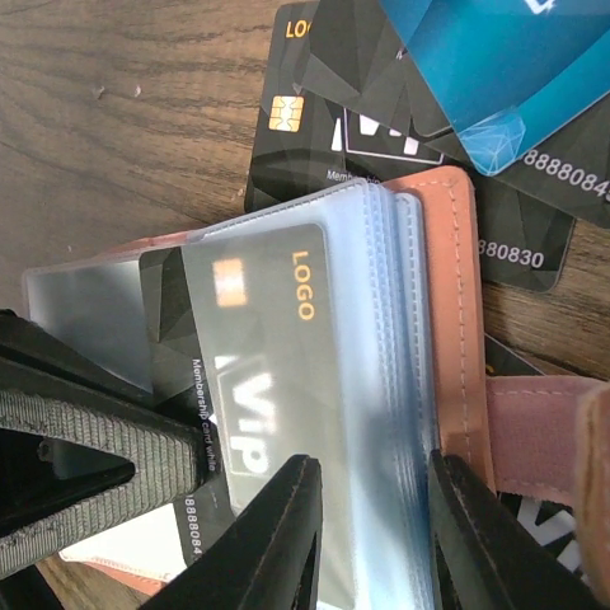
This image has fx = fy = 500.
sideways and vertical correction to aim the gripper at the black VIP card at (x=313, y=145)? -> 15 mm left, then 56 mm up
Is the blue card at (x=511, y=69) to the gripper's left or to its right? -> Right
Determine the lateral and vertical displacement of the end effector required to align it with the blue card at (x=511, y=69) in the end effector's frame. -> 24 mm right, then 72 mm up
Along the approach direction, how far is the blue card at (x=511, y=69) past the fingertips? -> About 27 mm
